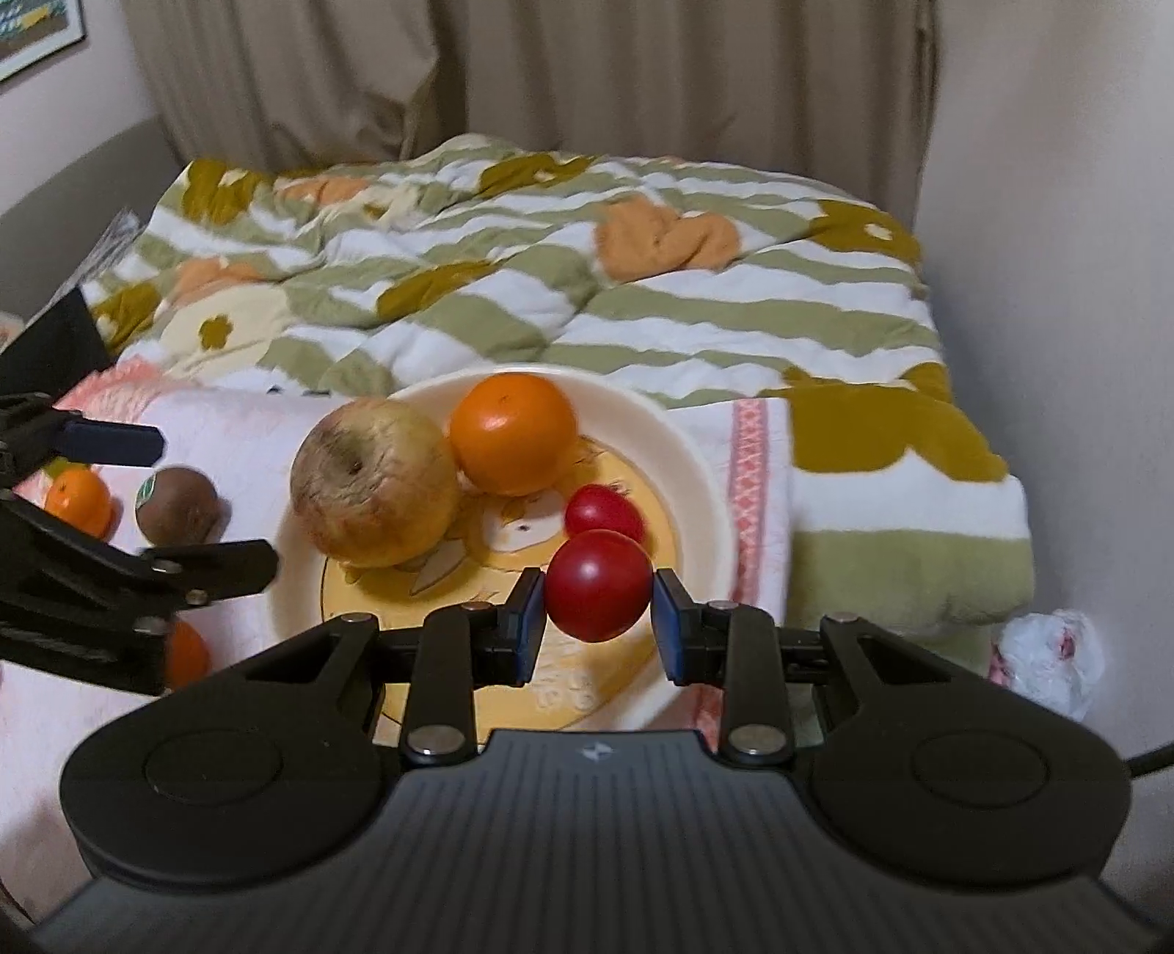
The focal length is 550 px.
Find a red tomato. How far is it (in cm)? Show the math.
Position in the image: (601, 574)
Edges: (577, 638), (619, 533)
Apparent span = √((619 − 577)² + (638 − 533)²) = 113 px
Physical span ≈ 2.9 cm
Depth = focal length × physical span ÷ apparent span = 550 × 2.9 ÷ 113 = 14.1 cm
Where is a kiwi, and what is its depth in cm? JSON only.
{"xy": [177, 501], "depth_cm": 22.9}
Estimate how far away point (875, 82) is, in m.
0.90
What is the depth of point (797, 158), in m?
1.12
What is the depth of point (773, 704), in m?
0.06
